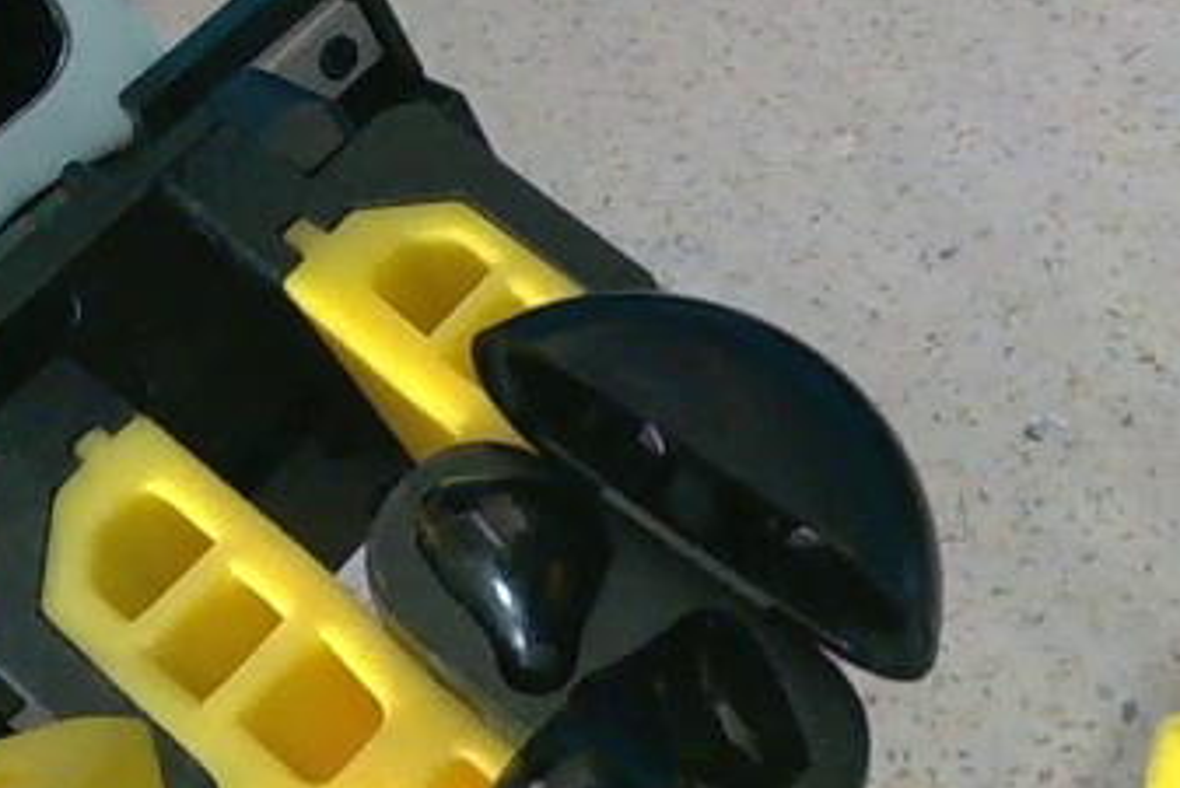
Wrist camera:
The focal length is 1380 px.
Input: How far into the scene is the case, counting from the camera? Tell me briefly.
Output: Around 10.9 centimeters.
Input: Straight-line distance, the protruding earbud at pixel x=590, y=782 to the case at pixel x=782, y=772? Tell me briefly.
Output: Roughly 1.8 centimeters.
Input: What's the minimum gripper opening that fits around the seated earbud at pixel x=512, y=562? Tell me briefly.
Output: I'd say 1.4 centimeters.
